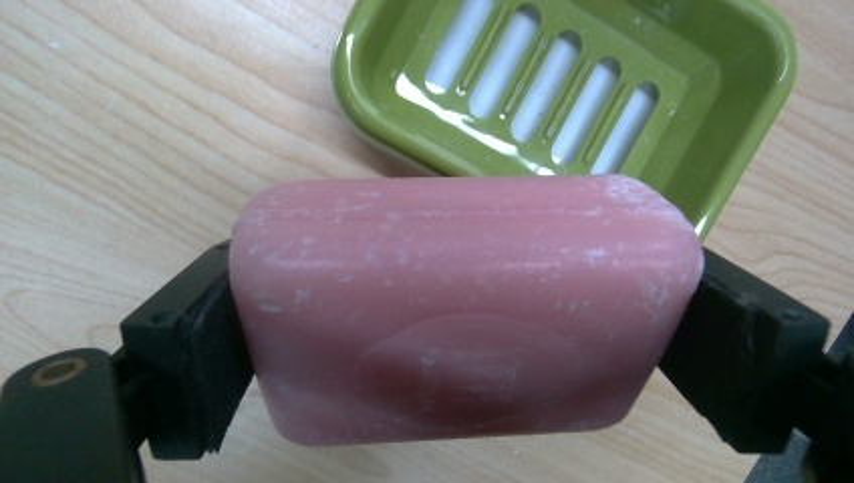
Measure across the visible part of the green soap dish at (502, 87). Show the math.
Real span ≈ 12.8 cm
Opposite edges: (351, 117), (772, 117)
Span in pixels = 772 - 351 = 421 px
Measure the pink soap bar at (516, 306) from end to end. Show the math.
Real span ≈ 6.8 cm
Opposite edges: (240, 315), (685, 302)
Span in pixels = sqrt((685 - 240)^2 + (315 - 302)^2) = 445 px
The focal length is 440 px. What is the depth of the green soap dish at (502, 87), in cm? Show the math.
Depth = focal length * real span / span in pixels = 440 * 12.8 / 421 = 13.4 cm
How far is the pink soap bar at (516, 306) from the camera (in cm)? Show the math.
Depth = focal length * real span / span in pixels = 440 * 6.8 / 445 = 6.7 cm
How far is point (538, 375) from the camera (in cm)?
7.1
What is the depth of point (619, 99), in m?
0.151
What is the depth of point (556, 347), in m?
0.068
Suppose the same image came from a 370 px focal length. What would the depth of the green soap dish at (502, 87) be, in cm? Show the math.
Depth = focal length * real span / span in pixels = 370 * 12.8 / 421 = 11.2 cm
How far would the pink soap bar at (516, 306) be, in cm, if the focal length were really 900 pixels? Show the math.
Depth = focal length * real span / span in pixels = 900 * 6.8 / 445 = 13.8 cm
